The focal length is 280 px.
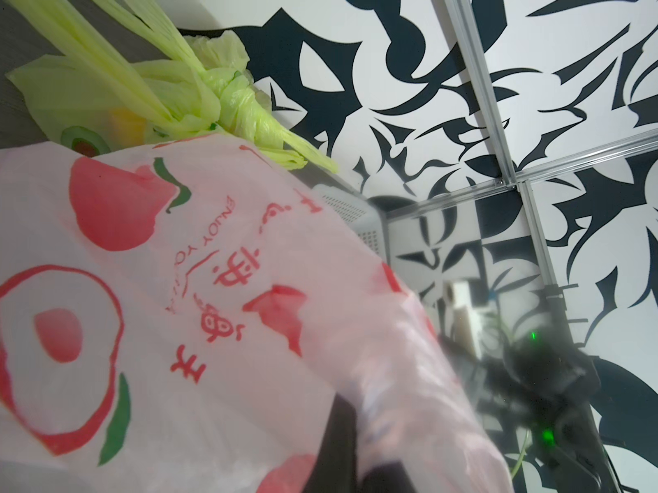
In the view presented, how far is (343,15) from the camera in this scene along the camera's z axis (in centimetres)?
42.5

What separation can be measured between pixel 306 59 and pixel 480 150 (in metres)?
0.51

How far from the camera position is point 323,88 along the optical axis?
0.55 meters

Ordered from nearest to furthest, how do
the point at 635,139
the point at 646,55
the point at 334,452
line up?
the point at 334,452 < the point at 646,55 < the point at 635,139

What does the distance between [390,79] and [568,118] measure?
0.44m

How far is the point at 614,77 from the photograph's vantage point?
0.49 metres

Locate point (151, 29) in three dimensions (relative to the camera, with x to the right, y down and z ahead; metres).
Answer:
(-0.180, -0.209, 0.293)

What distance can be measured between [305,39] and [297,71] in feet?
0.20

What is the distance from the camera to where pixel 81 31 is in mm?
179

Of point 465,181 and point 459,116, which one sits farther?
point 465,181

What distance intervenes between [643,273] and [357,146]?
737 mm

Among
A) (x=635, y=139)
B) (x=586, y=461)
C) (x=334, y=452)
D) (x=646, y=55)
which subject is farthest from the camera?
(x=635, y=139)

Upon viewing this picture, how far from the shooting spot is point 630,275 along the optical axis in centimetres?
59.9

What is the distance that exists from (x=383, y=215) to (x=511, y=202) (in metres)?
0.42

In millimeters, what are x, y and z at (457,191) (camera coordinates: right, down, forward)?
(442, -178, 902)

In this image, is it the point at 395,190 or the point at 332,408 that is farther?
the point at 395,190

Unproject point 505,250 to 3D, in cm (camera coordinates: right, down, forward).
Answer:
(53.6, 1.0, 79.1)

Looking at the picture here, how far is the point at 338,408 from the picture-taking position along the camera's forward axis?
80mm

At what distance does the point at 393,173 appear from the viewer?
81.6 cm

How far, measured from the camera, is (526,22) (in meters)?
0.41

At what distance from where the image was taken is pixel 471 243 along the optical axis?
33.91 inches

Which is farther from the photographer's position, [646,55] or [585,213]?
[585,213]

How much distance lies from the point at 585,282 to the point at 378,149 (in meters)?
0.62
